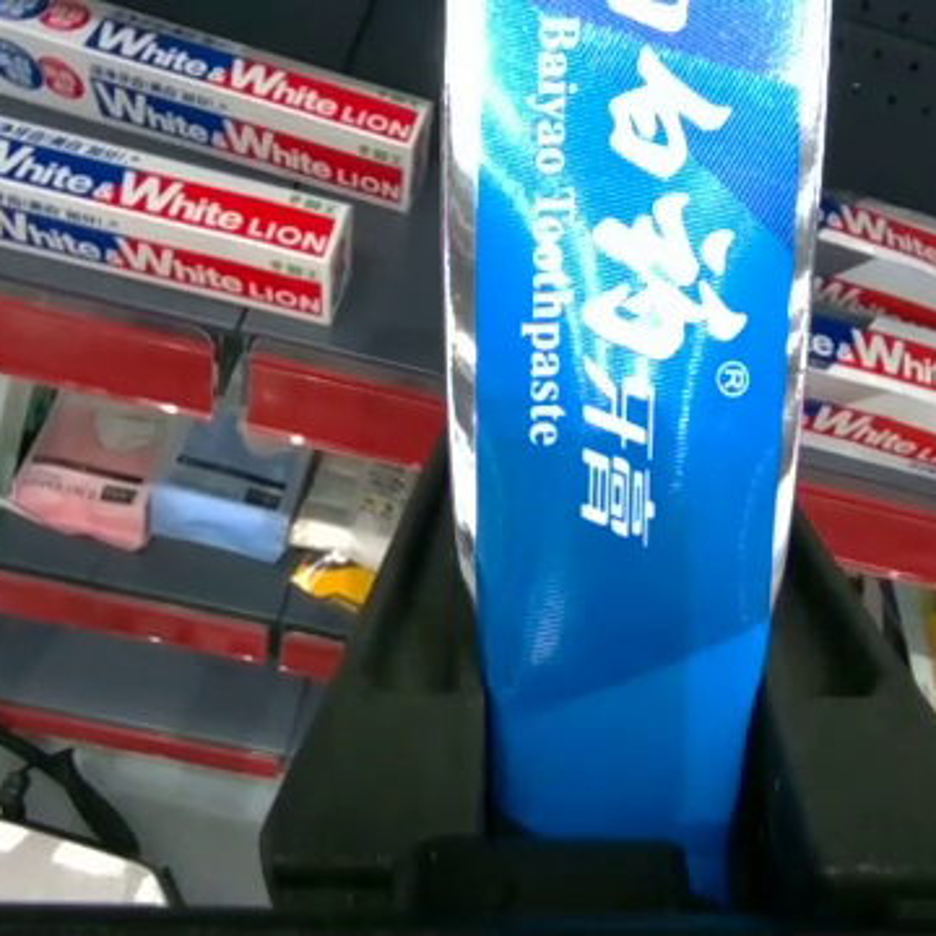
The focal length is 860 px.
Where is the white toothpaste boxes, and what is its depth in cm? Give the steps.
Location: (149, 180)
Opposite edges: (56, 258), (87, 137)
Size in the image = √((87 − 56)² + (258 − 137)²) = 125 px
True size ≈ 5.4 cm
Distance = focal length × true size ÷ size in the image = 860 × 5.4 ÷ 125 = 37.2 cm
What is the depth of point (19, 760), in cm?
110.0
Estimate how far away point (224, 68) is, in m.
0.40
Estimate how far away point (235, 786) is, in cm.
112.6
